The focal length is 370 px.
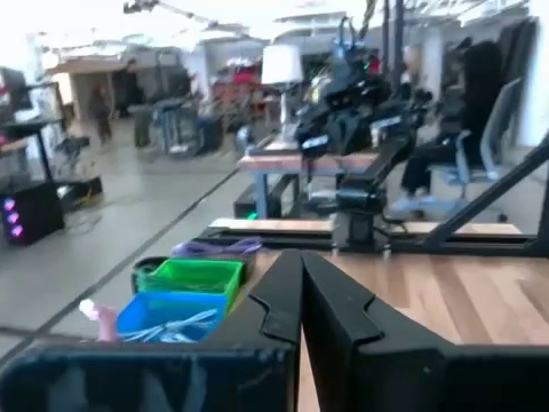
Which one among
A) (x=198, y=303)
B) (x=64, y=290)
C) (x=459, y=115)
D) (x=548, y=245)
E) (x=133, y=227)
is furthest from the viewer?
(x=133, y=227)

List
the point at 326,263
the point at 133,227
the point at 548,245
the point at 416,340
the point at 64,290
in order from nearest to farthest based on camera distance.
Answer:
the point at 416,340 → the point at 326,263 → the point at 548,245 → the point at 64,290 → the point at 133,227

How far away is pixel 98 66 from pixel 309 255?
5.882 meters

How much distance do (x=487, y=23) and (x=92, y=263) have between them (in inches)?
161.52

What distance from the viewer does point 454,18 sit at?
349.6cm

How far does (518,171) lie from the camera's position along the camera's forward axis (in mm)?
722

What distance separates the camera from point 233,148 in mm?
5616

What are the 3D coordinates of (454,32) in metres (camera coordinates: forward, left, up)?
(3.540, -1.704, 1.642)

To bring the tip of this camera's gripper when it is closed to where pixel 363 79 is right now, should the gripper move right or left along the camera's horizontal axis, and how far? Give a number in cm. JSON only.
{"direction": "right", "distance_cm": 14.6}

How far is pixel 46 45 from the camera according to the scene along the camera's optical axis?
15.691 ft

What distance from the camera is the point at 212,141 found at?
5.431m

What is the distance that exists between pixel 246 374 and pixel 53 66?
594.5 centimetres

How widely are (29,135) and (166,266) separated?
12.705 ft

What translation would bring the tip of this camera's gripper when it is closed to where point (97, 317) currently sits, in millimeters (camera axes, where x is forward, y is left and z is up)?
(334, 224, -116)

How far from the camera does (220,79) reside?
515.8cm

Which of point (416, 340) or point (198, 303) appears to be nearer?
point (416, 340)

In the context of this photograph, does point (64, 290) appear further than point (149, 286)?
Yes

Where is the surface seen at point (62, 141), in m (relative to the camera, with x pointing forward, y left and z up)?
(4.475, 2.615, 0.795)

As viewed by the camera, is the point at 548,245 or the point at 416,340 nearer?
the point at 416,340

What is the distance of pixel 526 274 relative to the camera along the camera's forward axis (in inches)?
27.68

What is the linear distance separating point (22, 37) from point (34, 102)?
98.9cm

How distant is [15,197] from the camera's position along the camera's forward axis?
10.362 feet

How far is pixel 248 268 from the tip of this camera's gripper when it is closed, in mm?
621

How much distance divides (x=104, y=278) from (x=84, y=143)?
3211 mm

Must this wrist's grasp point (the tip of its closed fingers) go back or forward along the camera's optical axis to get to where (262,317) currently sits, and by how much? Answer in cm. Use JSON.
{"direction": "back", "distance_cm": 4.3}

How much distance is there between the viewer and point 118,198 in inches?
174.50

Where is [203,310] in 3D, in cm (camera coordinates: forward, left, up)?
(58.3, 11.4, -16.6)
